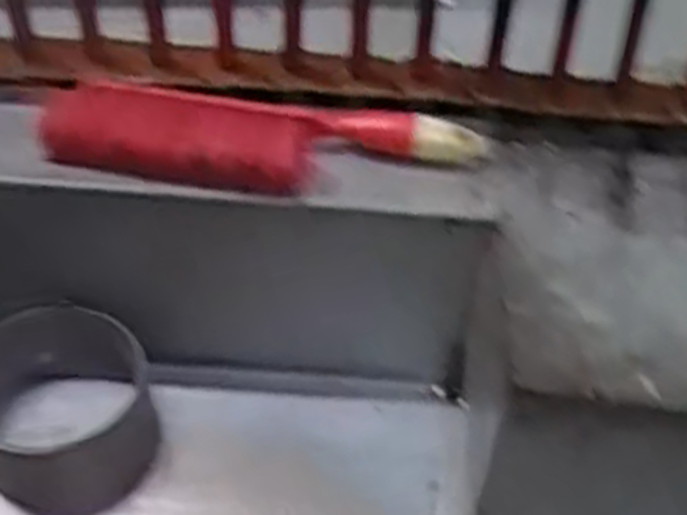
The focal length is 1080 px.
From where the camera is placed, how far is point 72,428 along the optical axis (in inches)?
33.26

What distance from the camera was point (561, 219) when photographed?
0.76m

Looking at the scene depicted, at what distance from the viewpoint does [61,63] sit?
85.7 centimetres

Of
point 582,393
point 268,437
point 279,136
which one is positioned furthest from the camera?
point 268,437

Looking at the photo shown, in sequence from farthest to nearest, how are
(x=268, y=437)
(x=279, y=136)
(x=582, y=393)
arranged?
(x=268, y=437) → (x=279, y=136) → (x=582, y=393)

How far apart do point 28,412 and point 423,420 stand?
0.31m

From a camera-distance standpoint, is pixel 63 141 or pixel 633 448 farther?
pixel 63 141

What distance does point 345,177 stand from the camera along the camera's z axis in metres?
0.79

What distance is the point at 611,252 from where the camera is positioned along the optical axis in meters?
0.73

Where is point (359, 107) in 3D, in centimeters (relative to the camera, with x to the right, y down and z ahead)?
(1.2, -11.4, 82.4)

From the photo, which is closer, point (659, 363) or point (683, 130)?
point (659, 363)

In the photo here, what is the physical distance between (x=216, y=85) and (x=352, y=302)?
0.20 m

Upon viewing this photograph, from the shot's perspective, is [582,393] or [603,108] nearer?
[582,393]

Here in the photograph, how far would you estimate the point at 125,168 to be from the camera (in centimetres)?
79.2

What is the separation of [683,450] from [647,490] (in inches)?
1.58

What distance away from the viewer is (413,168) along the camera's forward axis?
2.604 feet

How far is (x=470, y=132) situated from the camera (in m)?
0.79

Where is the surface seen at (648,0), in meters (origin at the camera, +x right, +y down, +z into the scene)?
(0.214, -0.180, 0.753)

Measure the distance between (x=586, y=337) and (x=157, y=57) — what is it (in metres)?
0.40

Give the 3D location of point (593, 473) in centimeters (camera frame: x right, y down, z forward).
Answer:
(15.8, 13.6, 67.9)

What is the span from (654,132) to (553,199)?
0.10 m

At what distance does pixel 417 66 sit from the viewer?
31.89 inches

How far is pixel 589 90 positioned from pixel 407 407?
29.0 cm
